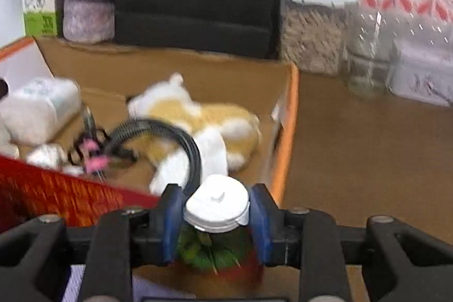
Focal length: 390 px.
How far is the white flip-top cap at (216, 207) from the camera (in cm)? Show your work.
Physical size: about 2.2 cm
Opposite edges: (215, 233), (218, 174)
Size in pixels = sqrt((218 - 215)^2 + (233 - 174)^2) = 59 px
Depth = focal length * physical size / size in pixels = 390 * 2.2 / 59 = 14.5 cm
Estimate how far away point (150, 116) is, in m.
0.325
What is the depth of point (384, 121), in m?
0.444
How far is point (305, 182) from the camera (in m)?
0.336
